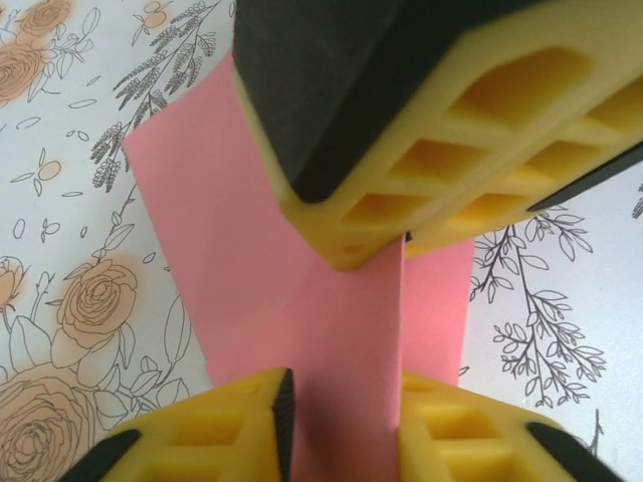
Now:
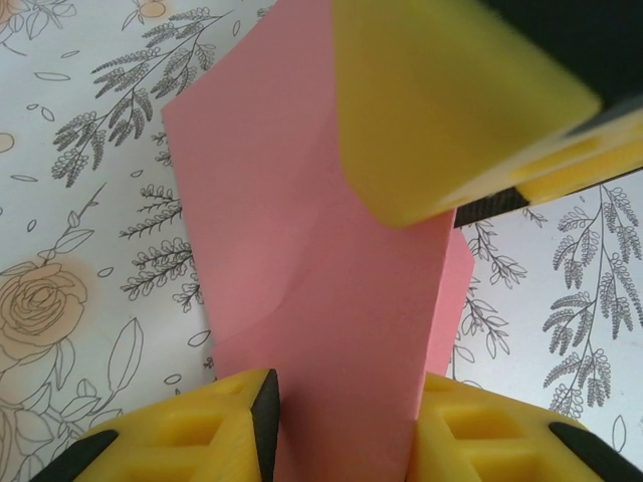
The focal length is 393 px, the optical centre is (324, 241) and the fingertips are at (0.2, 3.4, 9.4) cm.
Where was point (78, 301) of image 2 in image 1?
[130, 288]
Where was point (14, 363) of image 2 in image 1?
[87, 351]
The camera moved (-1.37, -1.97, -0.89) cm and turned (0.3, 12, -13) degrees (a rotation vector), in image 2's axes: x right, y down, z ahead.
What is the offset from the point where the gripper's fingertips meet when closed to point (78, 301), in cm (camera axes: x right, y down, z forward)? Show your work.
Match in image 1: (130, 288)
Lens distortion: small
With the camera's turn undone = (130, 288) rotated by (-0.3, -12, 13) degrees = (7, 235)
Parallax in x = 7 - 78 = -71 px
Pixels from centre = 7 - 324 = -317 px
Depth = (focal length · move right - pixels from centre · move ahead) / parallax = (393 · (-1.37) - (-317) · (-0.89)) / (-71) = (-538.41 - 282.13) / (-71) = -820.54 / (-71) = 11.6 cm
Right of the camera = (x - centre x) · depth / focal length = (78 - 324) · 11.6 / 393 = -7.3 cm
Down from the camera = (y - centre y) · depth / focal length = (301 - 241) · 11.6 / 393 = 1.8 cm
Offset = (right, down, depth) - fingertips = (-7.3, 1.8, 11.6) - (0.2, 3.4, 9.4) = (-7.5, -1.6, 2.2) cm
Would the fingertips close on that exact spot? no
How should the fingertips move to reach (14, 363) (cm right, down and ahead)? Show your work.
Match in image 1: (87, 351)
Lens distortion: small
With the camera's turn undone = (87, 351) rotated by (-0.3, -12, 13) degrees = (-68, 296)
Parallax in x = -68 - 14 = -82 px
Pixels from centre = -68 - 324 = -392 px
Depth = (focal length · move right - pixels from centre · move ahead) / parallax = (393 · (-1.37) - (-392) · (-0.89)) / (-82) = (-538.41 - 348.88) / (-82) = -887.29 / (-82) = 10.8 cm
Right of the camera ≈ -8.7 cm
Down from the camera ≈ 3.4 cm
Offset = (right, down, depth) - fingertips = (-8.7, 3.4, 10.8) - (0.2, 3.4, 9.4) = (-8.9, 0.0, 1.4) cm
Would the fingertips close on that exact spot? no
